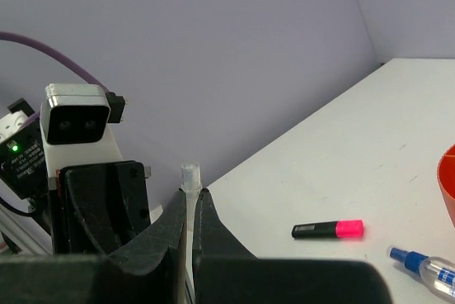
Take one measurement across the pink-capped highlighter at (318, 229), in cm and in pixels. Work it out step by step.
True size ~ 10.4 cm
Edges: (293, 229), (363, 229)
Size in the image = 363 - 293 = 70 px
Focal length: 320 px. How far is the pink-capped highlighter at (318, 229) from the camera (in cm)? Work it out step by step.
Distance = focal length * true size / size in the image = 320 * 10.4 / 70 = 47.5 cm
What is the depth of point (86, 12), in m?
0.668
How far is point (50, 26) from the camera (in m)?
0.658
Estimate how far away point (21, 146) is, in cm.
27.4
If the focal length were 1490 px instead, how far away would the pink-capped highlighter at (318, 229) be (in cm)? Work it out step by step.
Distance = focal length * true size / size in the image = 1490 * 10.4 / 70 = 221.4 cm
